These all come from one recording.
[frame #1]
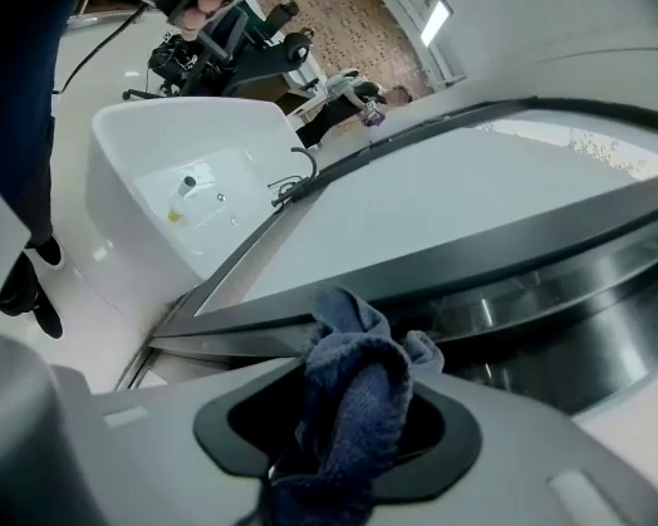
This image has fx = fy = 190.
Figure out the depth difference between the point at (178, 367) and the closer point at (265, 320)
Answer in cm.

15

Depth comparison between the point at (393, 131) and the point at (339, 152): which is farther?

point at (339, 152)

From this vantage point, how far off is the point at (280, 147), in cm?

145

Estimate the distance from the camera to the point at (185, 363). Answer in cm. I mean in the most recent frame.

41

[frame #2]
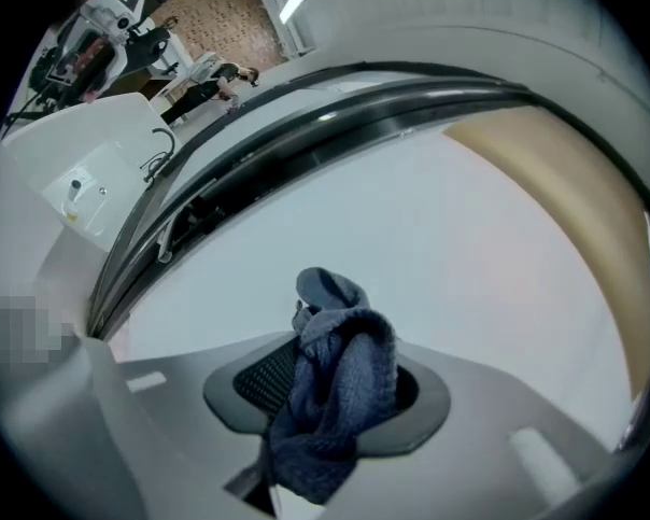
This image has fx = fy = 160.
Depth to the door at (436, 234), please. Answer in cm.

13

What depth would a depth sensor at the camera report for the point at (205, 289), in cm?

19

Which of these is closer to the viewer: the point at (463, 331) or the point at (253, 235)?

point at (463, 331)

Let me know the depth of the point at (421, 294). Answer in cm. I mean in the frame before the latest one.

17

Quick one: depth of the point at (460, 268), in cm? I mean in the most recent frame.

11

